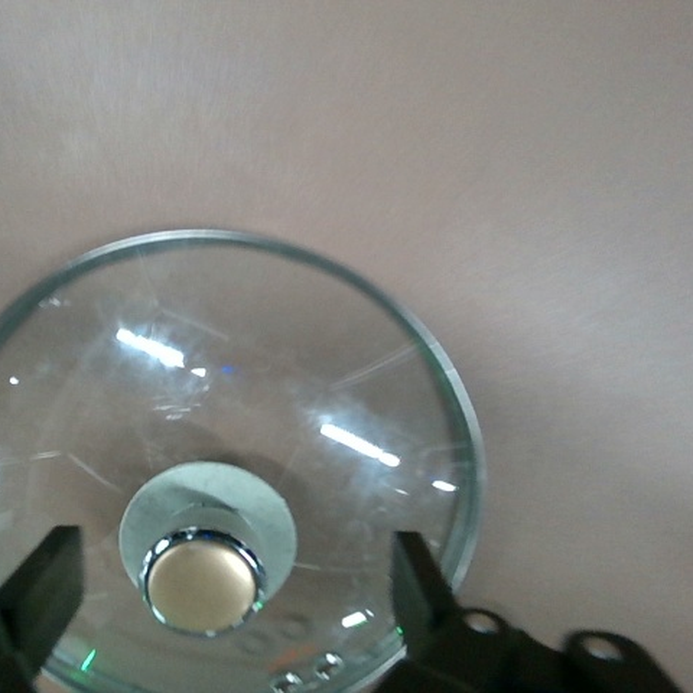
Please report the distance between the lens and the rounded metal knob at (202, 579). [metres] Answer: about 0.189 m
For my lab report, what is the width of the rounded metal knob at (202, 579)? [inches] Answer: about 1.5 in
